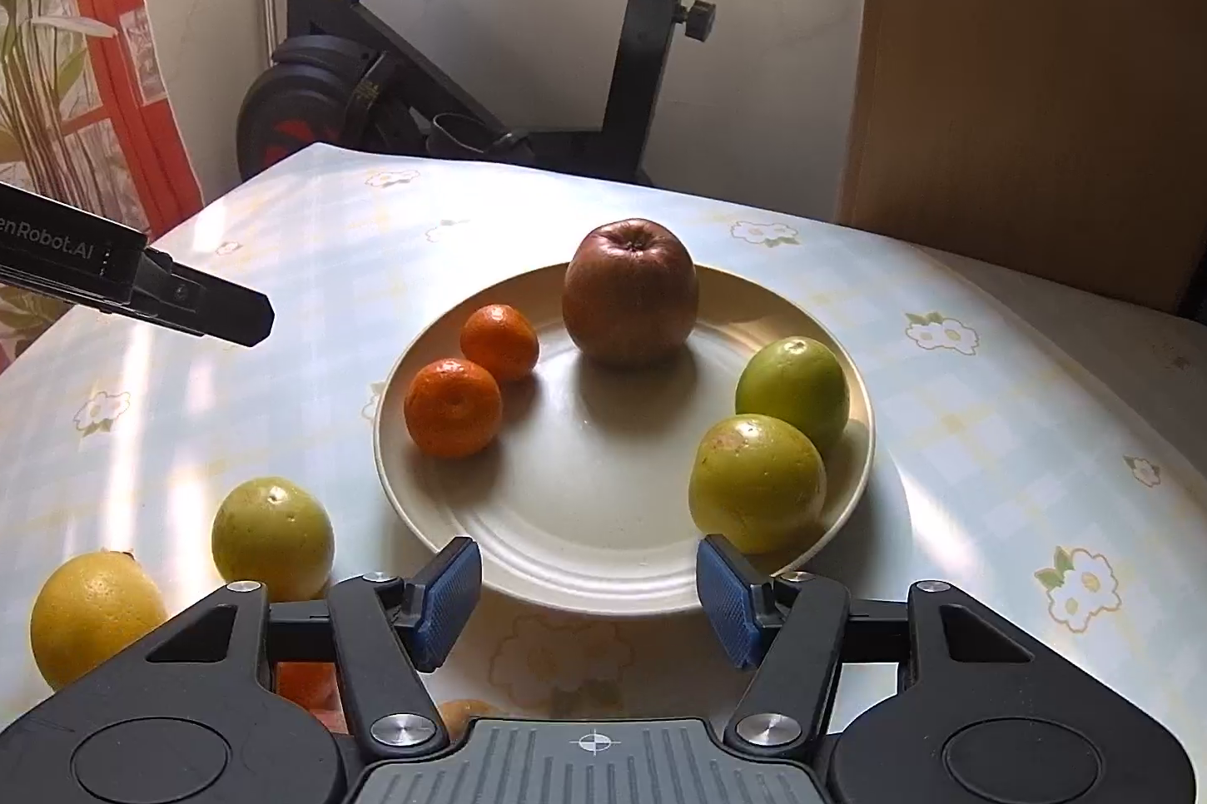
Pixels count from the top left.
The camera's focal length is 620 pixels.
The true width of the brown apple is 2.3 inches.
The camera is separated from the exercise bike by 33.1 inches.
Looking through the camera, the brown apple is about 9.8 inches away.
